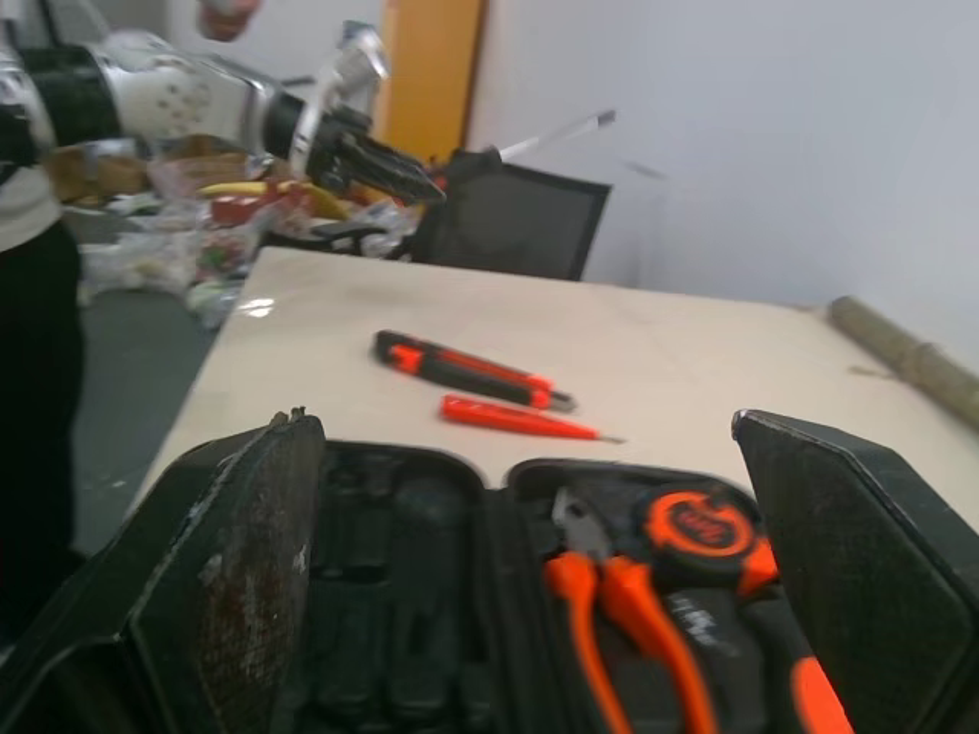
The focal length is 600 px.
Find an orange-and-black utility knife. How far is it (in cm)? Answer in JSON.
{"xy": [450, 367], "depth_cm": 44.8}
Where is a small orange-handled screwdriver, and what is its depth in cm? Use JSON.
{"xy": [461, 409], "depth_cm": 40.1}
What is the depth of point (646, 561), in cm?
27.2
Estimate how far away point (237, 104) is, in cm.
42.6
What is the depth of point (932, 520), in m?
0.06
